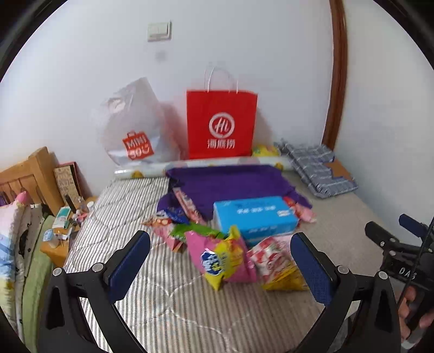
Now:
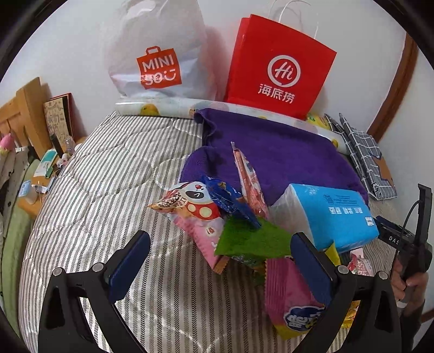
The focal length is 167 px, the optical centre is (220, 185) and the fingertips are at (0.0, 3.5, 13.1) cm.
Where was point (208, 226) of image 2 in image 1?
[168, 229]
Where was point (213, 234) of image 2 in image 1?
[170, 232]
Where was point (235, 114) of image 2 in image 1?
[191, 168]
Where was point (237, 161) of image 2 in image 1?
[178, 196]
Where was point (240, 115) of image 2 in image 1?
[195, 167]
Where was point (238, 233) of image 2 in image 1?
[179, 228]
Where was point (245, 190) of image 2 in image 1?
[186, 210]
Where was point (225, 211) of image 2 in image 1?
[172, 220]
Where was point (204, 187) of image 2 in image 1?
[164, 211]
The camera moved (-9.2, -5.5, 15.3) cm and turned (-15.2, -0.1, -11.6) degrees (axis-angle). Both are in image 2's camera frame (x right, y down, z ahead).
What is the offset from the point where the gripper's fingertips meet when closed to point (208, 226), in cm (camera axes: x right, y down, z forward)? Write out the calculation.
Match in image 1: (168, 229)
Lens distortion: small
With the camera's turn undone = (168, 229) rotated by (15.2, 0.1, 11.6) degrees = (166, 173)
Parallax in y = 173 − 226 = -53 px
Pixels from centre = 173 − 185 = -12 px
Depth = (focal length × move down − pixels from centre × move ahead) / parallax = (167 × (-5.5) − (-12) × 15.3) / (-53) = (-918.5 − (-183.6)) / (-53) = -734.9 / (-53) = 13.9 cm
Right of the camera = (x − centre x) × depth / focal length = (208 − 220) × 13.9 / 167 = -1.0 cm
Down from the camera = (y − centre y) × depth / focal length = (226 − 185) × 13.9 / 167 = 3.4 cm
From the fingertips = (right, down, depth) − fingertips = (-1.0, 3.4, 13.9) − (0.0, 3.5, 13.1) = (-1.0, -0.1, 0.8) cm
Would the fingertips close on that exact spot? maybe
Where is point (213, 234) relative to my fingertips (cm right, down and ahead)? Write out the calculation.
Match in image 1: (170, 232)
Lens distortion: small
With the camera's turn undone = (170, 232) rotated by (15.2, 0.1, 11.6) degrees = (168, 176)
Parallax in y = 176 − 234 = -58 px
Pixels from centre = 176 − 185 = -9 px
Depth = (focal length × move down − pixels from centre × move ahead) / parallax = (167 × (-5.5) − (-9) × 15.3) / (-58) = (-918.5 − (-137.7)) / (-58) = -780.8 / (-58) = 13.5 cm
Right of the camera ≈ -0.6 cm
Down from the camera ≈ 4.1 cm
From the fingertips = (right, down, depth) − fingertips = (-0.6, 4.1, 13.5) − (0.0, 3.5, 13.1) = (-0.6, 0.6, 0.4) cm
Would the fingertips close on that exact spot? yes
